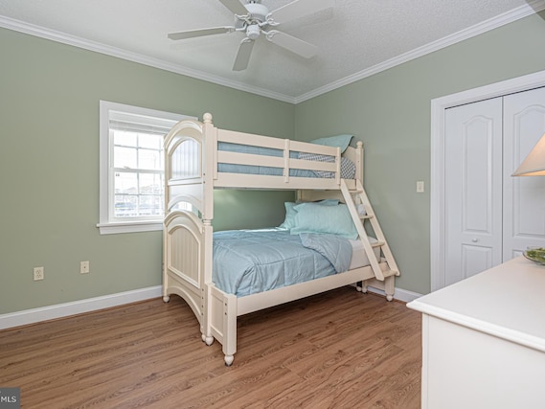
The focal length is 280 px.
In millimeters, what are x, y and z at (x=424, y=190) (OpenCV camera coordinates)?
(1481, -140, 2822)

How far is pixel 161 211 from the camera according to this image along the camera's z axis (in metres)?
3.07

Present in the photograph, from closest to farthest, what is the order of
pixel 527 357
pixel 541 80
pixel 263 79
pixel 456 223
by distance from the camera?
pixel 527 357, pixel 541 80, pixel 456 223, pixel 263 79

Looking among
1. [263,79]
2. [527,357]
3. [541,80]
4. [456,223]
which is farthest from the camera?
[263,79]

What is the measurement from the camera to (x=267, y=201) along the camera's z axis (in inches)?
153

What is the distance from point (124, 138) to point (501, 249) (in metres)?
3.59

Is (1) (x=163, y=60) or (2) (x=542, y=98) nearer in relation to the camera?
(2) (x=542, y=98)

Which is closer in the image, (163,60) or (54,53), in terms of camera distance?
(54,53)

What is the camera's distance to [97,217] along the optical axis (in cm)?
262

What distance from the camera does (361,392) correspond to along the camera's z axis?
1586mm

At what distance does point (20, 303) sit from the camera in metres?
2.26

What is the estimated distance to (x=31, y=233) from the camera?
2301mm

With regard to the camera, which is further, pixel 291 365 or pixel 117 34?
pixel 117 34

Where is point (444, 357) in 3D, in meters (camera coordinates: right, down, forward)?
(0.47, 0.42, 0.79)

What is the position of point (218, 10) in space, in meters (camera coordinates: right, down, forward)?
(-0.41, -1.46, 2.11)

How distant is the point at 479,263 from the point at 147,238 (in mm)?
3147

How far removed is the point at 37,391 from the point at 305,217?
7.97 ft

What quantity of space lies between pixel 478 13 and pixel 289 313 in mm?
2897

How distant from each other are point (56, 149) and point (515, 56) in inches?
152

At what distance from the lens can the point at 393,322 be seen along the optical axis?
8.09 feet

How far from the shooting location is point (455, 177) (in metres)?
2.68

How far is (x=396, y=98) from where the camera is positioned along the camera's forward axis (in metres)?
3.02

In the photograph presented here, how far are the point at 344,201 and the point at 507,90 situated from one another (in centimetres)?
168
